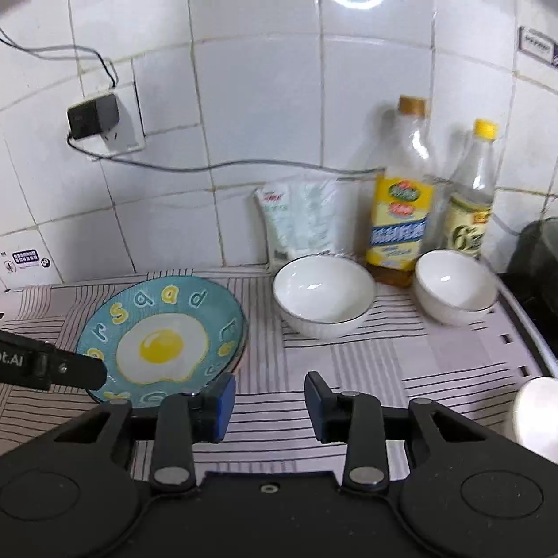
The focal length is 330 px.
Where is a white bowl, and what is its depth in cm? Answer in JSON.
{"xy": [323, 296], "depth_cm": 41.8}
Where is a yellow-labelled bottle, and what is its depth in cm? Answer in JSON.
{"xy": [404, 188], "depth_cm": 35.6}
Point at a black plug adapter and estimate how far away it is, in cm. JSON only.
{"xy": [94, 117], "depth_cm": 28.1}
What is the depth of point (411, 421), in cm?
8.2
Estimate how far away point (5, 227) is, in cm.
41.8
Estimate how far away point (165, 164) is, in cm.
39.8
